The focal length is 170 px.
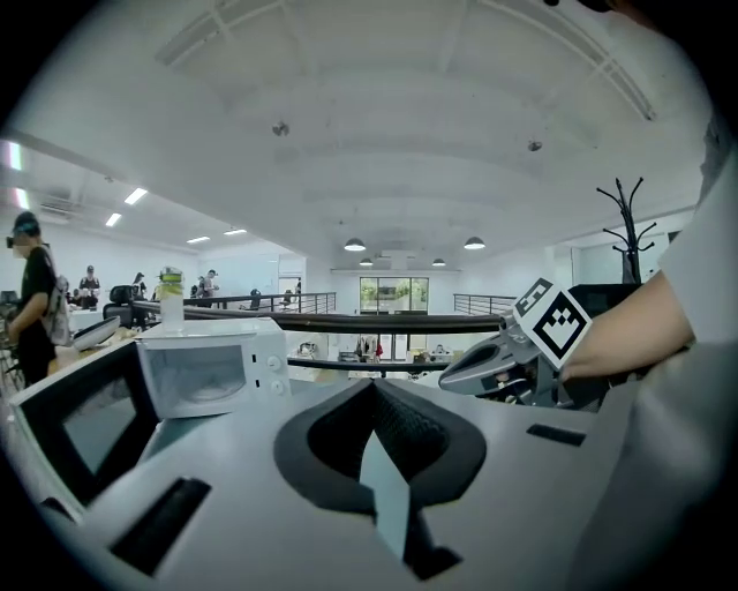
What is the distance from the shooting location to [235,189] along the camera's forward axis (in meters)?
1.990

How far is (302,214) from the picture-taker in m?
4.085

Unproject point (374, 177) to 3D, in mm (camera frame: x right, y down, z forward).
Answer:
(95, -2438, 3257)

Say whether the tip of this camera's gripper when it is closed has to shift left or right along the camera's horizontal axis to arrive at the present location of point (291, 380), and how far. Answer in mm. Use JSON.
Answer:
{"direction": "left", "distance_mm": 333}

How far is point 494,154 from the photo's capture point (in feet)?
7.346

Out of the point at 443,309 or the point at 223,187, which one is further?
the point at 443,309

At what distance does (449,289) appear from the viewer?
6.850 metres

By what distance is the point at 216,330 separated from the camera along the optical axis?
39.2 cm

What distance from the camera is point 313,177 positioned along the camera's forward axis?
10.307 feet

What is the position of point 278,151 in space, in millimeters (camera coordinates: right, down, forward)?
(-1623, -2527, 2385)

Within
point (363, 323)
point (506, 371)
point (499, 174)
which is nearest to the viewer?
point (506, 371)

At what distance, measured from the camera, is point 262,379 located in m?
0.421

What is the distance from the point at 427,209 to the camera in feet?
14.204

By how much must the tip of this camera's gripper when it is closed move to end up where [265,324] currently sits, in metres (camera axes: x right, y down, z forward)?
(-0.358, 0.053, 0.423)

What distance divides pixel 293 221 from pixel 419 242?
4344mm

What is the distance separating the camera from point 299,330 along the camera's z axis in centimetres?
75.5

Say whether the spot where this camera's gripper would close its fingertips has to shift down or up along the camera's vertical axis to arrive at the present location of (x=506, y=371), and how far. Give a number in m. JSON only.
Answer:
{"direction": "down", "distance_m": 0.032}

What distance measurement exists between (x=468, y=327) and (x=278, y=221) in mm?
3884

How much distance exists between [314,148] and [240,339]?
133.01 inches

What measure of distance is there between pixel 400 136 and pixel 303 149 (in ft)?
5.450

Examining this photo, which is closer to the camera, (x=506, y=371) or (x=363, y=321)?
(x=506, y=371)

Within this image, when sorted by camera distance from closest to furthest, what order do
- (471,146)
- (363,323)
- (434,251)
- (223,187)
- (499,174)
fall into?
(363,323)
(223,187)
(471,146)
(499,174)
(434,251)

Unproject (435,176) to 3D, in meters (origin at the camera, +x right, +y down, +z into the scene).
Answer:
(1.367, -2.449, 3.106)

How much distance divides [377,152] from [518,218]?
13.042 feet

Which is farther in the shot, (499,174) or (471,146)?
(499,174)

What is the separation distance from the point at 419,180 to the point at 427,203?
35.18 inches

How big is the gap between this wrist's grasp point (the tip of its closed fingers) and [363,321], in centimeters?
61.9
